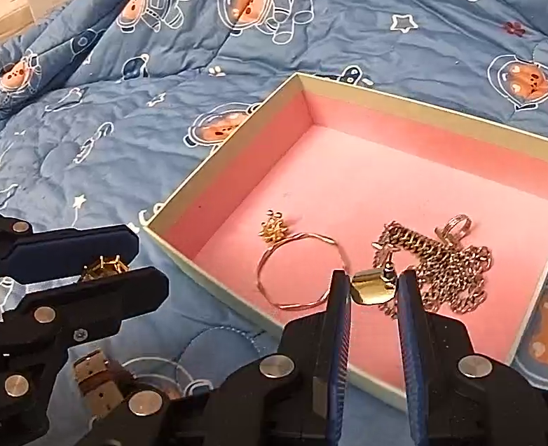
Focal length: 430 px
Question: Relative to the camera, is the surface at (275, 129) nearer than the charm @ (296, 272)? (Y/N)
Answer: N

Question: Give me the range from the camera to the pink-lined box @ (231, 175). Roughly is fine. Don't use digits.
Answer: two hundred eighty-one millimetres

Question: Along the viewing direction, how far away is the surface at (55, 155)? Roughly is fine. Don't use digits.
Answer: four hundred one millimetres

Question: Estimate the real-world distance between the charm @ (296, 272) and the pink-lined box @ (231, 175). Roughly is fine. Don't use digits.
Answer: seventy-seven millimetres

